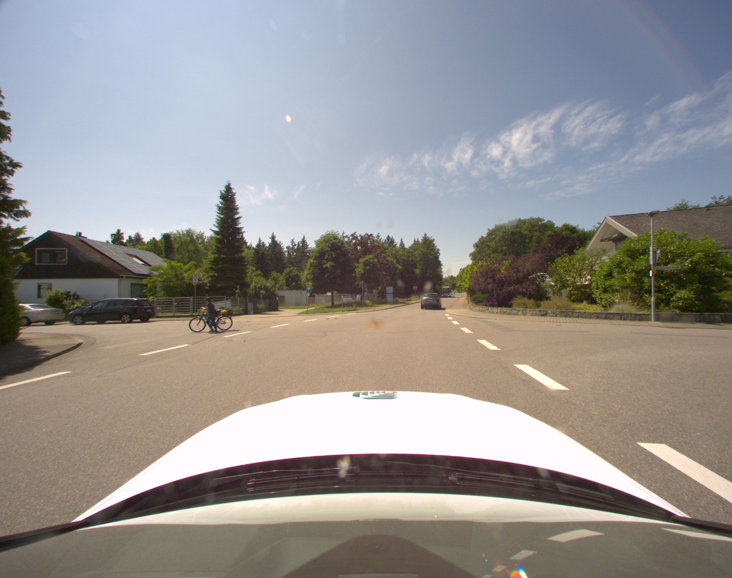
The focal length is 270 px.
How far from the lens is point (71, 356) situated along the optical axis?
7.58m

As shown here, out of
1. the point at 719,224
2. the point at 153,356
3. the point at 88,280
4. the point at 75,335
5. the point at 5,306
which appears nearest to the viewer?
the point at 153,356

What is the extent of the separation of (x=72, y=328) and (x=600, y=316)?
1143 inches

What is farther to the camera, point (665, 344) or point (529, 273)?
point (529, 273)

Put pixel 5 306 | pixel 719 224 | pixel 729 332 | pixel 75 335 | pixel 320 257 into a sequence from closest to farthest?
pixel 5 306 → pixel 729 332 → pixel 75 335 → pixel 719 224 → pixel 320 257

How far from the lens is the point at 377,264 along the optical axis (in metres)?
39.3

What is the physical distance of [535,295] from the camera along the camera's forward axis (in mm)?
23026

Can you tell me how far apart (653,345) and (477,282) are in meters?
16.4

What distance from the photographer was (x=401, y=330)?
35.9ft

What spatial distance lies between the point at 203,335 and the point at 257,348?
4784mm

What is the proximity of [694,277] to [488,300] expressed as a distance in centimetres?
1073

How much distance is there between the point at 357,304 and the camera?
32.9m

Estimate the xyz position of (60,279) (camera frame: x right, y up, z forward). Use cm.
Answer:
(-2622, 68, 2314)

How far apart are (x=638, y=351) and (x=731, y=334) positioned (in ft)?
19.3

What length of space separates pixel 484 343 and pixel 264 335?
7.74 meters

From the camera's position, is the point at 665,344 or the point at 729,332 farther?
the point at 729,332

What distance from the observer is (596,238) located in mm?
24605

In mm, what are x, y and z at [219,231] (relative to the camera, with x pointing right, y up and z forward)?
(-15420, 5648, 27752)

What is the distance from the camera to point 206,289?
27636mm

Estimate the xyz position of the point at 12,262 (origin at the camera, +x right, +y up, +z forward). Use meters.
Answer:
(-10.46, 0.71, 8.00)

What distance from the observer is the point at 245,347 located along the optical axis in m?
8.08

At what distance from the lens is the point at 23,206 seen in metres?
8.86

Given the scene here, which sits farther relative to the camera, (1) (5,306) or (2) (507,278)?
(2) (507,278)
